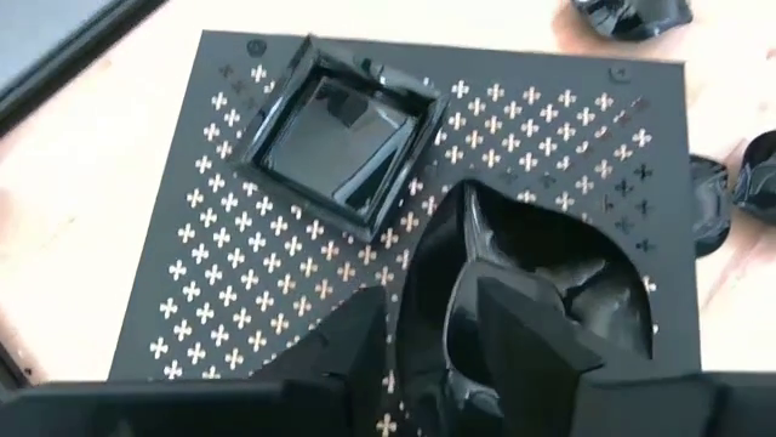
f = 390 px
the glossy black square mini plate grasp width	6.3 cm
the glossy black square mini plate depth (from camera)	15.4 cm
